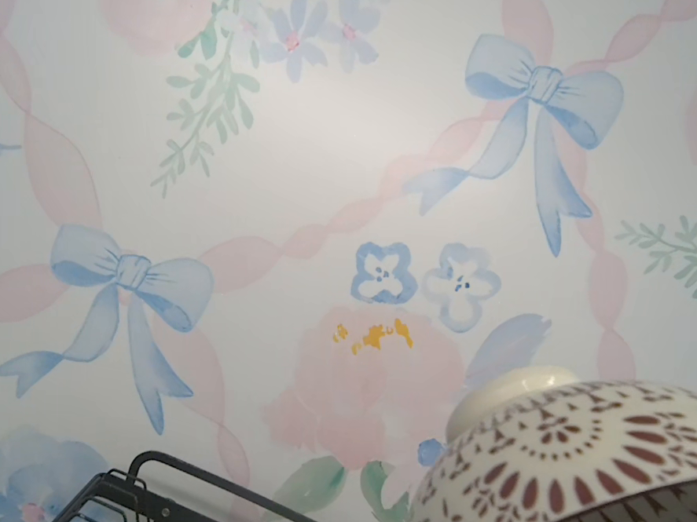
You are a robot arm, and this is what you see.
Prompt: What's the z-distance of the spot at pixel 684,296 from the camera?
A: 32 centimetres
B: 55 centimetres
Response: B

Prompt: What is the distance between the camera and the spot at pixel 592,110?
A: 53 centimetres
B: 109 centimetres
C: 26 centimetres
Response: A

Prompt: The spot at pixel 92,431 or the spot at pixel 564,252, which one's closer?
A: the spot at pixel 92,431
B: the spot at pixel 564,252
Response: A

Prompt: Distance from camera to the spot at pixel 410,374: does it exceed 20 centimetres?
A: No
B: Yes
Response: B

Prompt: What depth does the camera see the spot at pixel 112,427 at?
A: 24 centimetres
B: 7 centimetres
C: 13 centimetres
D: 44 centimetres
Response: D

